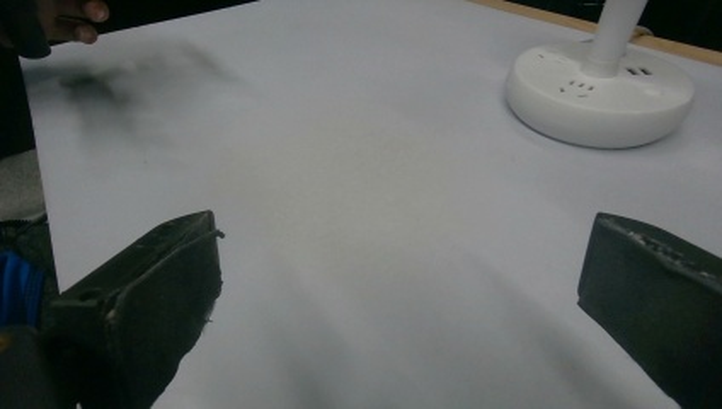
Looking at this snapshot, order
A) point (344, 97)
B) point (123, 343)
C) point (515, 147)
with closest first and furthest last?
point (123, 343), point (515, 147), point (344, 97)

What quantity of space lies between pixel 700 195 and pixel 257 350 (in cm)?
25.3

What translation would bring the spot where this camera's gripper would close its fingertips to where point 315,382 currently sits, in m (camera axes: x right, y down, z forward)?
(-0.026, 0.064, 0.034)

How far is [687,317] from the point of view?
2.54 inches

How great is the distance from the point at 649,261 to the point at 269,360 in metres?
0.136

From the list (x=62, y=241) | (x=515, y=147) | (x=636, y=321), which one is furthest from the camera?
(x=515, y=147)

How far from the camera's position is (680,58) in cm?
34.1

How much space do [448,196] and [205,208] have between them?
0.478 ft

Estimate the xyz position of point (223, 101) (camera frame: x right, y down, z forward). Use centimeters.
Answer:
(-11.7, -8.8, 31.8)

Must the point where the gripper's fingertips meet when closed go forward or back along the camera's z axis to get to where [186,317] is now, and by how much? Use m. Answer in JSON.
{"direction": "back", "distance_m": 0.044}

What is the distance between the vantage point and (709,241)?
18.7 centimetres

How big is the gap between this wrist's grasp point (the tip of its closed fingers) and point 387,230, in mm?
91

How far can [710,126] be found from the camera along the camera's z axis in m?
0.259

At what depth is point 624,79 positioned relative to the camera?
0.253 meters

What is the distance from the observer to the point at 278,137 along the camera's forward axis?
27.4 cm

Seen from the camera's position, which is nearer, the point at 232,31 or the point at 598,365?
the point at 598,365

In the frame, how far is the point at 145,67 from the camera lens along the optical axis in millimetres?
376

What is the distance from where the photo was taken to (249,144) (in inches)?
10.62

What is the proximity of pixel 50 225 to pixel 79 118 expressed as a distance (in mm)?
132

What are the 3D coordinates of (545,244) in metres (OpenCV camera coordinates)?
(0.096, 0.021, 0.191)

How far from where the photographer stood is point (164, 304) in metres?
0.061

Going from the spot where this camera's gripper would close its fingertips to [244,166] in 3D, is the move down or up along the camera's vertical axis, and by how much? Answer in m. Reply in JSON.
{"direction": "up", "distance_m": 0.032}

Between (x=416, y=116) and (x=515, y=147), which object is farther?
(x=416, y=116)

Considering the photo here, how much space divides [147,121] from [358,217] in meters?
0.205

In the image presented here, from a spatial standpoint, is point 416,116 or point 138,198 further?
point 416,116

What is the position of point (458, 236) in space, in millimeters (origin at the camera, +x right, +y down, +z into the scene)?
(53, 17, 198)

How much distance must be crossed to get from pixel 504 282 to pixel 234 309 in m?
0.128
